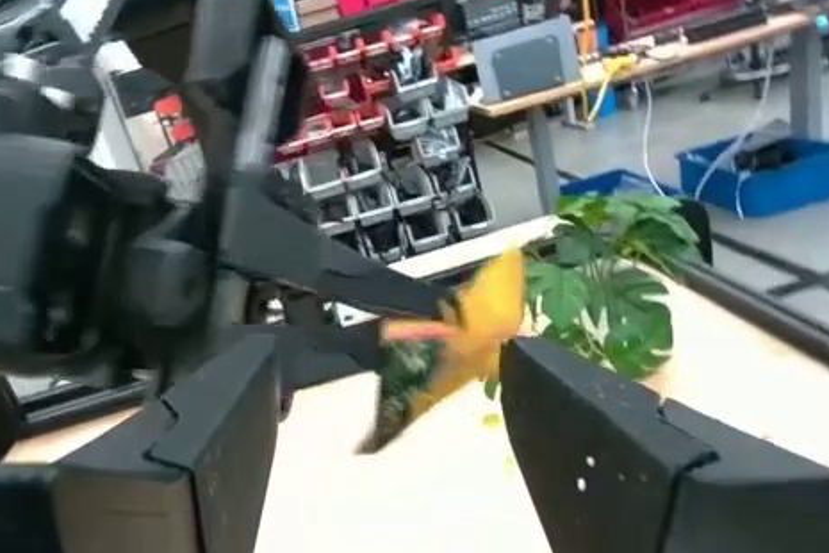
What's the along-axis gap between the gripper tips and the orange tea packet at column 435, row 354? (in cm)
4.0 cm

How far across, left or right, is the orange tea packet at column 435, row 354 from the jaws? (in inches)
Right 0.7 in

